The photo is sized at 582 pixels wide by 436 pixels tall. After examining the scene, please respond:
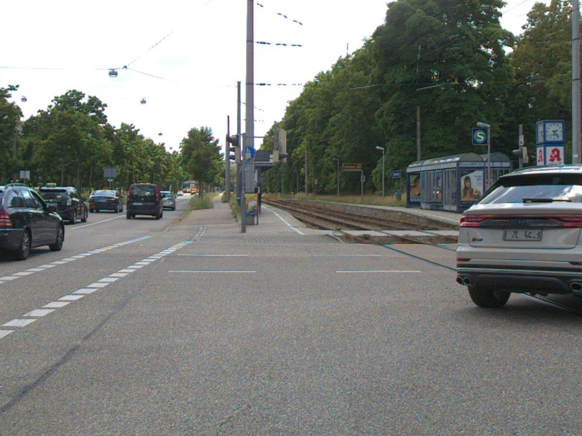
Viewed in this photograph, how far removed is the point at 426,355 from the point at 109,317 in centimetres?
390

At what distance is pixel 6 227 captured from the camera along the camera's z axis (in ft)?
50.5

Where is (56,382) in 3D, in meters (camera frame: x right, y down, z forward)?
(-1.79, 1.19, 6.50)

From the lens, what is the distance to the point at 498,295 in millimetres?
10383

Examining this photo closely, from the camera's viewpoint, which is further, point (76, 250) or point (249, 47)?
point (249, 47)

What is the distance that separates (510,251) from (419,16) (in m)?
65.1

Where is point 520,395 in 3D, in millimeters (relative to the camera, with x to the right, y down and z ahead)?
(1618, 1188, 6075)

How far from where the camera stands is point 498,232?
30.4ft

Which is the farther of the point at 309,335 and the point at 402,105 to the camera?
the point at 402,105

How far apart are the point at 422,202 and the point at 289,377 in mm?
46510

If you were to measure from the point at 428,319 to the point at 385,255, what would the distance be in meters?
9.65

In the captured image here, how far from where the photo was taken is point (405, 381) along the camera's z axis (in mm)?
6565

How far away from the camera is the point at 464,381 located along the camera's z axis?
6.42m

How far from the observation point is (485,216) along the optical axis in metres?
9.40

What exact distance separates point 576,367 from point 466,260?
258 centimetres

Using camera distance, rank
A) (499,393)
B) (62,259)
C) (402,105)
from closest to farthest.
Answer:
(499,393) → (62,259) → (402,105)

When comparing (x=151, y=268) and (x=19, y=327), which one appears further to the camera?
(x=151, y=268)

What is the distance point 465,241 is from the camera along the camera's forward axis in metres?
9.50

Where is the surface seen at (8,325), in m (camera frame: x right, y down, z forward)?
(-2.98, 1.09, 8.93)

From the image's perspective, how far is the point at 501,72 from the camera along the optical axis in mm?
74738

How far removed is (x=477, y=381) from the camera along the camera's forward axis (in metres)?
6.41

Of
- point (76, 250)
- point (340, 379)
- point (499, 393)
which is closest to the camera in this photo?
point (499, 393)

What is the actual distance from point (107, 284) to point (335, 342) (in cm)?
553
